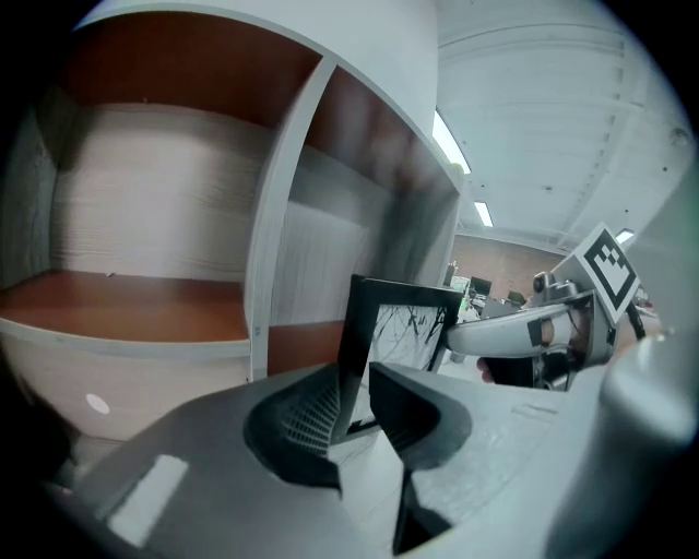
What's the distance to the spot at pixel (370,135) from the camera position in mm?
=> The picture puts the spot at pixel (370,135) at a depth of 147 millimeters.
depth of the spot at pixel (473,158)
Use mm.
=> The distance between the camera and the spot at pixel (473,158) comes out to 1691 millimeters.
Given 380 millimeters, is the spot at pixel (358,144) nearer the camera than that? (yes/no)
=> Yes.
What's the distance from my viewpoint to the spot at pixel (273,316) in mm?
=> The picture puts the spot at pixel (273,316) at a depth of 225 millimeters.
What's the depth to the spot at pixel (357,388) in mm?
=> The spot at pixel (357,388) has a depth from the camera of 105 millimeters.
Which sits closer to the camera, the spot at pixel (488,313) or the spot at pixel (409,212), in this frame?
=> Comparing the spot at pixel (488,313) and the spot at pixel (409,212), the smaller distance from the camera belongs to the spot at pixel (409,212).
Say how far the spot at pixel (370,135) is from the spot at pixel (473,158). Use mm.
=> In the real scene, the spot at pixel (370,135) and the spot at pixel (473,158) are separated by 2804 millimeters, point to point.
